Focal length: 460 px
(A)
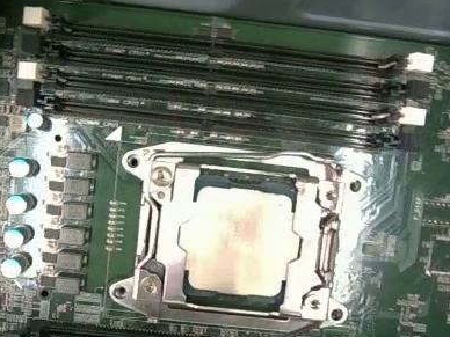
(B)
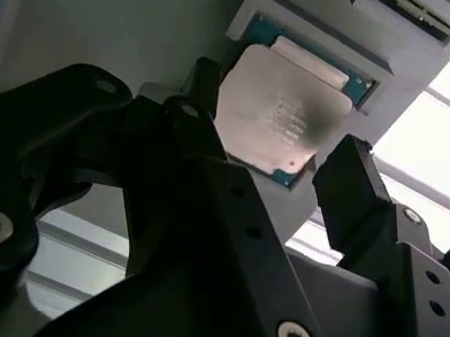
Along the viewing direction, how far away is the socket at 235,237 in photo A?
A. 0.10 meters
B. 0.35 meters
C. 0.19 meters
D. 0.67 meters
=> C.
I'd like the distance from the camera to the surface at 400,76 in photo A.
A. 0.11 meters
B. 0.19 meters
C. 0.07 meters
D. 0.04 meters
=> B.
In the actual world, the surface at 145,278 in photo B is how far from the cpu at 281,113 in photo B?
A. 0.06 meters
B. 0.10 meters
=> B.
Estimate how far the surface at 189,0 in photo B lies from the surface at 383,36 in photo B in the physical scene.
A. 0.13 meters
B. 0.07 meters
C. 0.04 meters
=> B.
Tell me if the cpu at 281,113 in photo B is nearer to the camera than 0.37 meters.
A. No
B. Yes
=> B.
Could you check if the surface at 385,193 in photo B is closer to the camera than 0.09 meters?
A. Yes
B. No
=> B.
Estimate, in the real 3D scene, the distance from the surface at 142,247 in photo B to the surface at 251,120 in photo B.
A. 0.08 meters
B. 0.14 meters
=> A.
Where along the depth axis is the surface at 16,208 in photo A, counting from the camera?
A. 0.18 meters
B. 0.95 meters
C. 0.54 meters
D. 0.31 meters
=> A.
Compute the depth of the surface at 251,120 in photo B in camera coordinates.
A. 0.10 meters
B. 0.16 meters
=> B.
